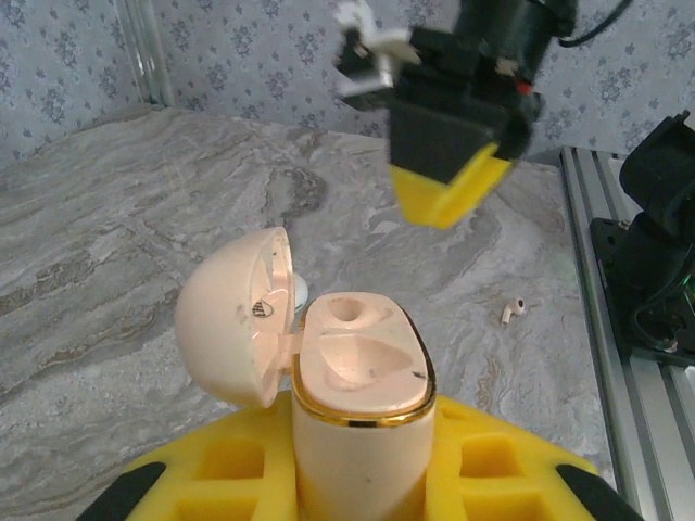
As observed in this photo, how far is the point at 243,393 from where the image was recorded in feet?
0.212

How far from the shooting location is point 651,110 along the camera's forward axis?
601 millimetres

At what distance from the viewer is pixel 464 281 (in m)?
0.414

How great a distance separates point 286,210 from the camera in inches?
19.59

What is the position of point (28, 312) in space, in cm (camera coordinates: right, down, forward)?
(-27.9, 4.4, 36.3)

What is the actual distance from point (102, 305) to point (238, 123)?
0.407 metres

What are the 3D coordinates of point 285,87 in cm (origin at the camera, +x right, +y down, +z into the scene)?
(-11.8, -30.2, 73.7)

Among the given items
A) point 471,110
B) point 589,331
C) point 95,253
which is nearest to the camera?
point 471,110

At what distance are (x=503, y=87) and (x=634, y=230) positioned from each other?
25.3cm

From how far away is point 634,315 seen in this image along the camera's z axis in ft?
1.203

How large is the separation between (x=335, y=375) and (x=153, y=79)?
0.879m

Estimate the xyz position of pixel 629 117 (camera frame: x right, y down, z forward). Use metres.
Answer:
(0.404, -0.210, 0.616)

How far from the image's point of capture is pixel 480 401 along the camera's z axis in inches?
12.35

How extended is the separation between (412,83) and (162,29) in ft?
2.270

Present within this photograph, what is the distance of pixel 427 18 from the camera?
610 millimetres

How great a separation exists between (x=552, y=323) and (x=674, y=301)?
11.8 centimetres

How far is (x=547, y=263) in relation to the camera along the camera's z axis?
0.441m

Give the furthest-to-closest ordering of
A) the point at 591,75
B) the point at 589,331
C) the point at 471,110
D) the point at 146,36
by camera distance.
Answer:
the point at 146,36
the point at 591,75
the point at 589,331
the point at 471,110

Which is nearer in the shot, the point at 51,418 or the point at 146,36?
the point at 51,418

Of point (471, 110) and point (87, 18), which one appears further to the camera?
point (87, 18)

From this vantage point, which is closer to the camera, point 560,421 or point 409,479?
point 409,479

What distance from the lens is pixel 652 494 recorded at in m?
0.268

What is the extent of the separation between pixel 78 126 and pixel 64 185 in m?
0.210
